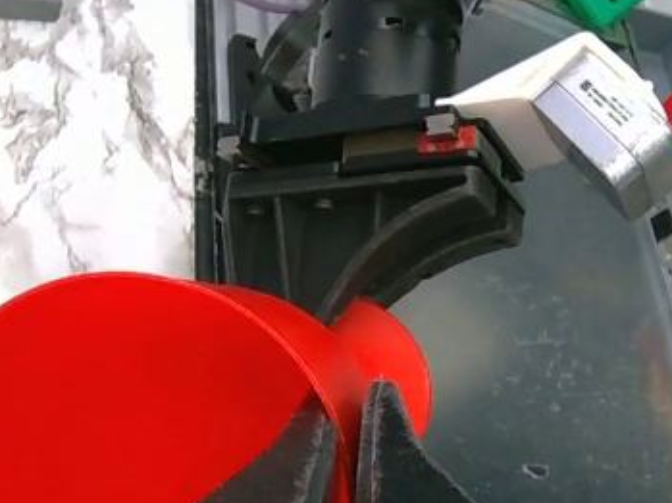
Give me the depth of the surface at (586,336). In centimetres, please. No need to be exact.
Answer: Roughly 70 centimetres.
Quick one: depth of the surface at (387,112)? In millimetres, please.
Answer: Close to 253 millimetres.
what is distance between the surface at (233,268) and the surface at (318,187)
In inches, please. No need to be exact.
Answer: About 2 inches.
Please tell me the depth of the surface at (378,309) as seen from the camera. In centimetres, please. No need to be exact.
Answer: Its depth is about 28 centimetres.
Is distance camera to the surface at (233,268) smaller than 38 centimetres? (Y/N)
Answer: Y
